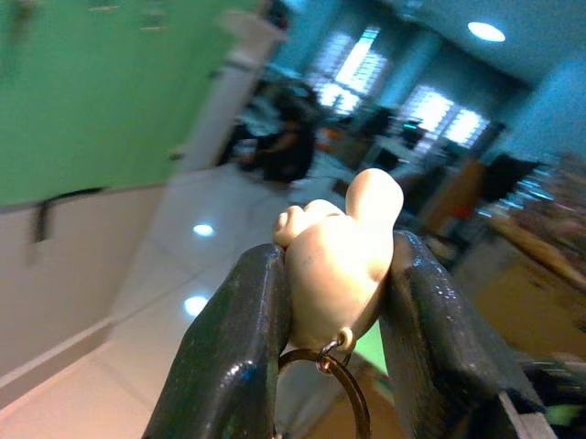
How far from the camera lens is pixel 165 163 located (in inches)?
30.99

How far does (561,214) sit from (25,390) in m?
1.442

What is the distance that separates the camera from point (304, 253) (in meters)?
0.086

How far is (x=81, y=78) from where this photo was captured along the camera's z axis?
1.551 ft

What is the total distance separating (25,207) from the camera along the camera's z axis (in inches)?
20.64

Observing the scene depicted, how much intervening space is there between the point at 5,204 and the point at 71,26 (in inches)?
9.82

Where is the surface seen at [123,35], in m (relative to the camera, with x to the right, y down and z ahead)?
(-0.230, -0.246, 0.488)

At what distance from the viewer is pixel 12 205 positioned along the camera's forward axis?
505 millimetres

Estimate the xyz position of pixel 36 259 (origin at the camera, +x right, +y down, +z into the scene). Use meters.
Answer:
(-0.430, 0.063, 0.610)

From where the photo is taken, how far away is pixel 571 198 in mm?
1089

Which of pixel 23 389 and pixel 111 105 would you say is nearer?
pixel 111 105

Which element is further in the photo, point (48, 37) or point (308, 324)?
point (48, 37)

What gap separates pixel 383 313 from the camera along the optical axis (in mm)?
88

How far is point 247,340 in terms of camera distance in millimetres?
61

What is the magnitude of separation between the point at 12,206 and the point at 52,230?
0.099 m

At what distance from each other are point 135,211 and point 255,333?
817mm

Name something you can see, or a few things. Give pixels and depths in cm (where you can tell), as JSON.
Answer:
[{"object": "pale cream figurine charm", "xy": [341, 256], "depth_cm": 8.2}, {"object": "metal ring", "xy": [325, 388]}]

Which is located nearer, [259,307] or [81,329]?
[259,307]
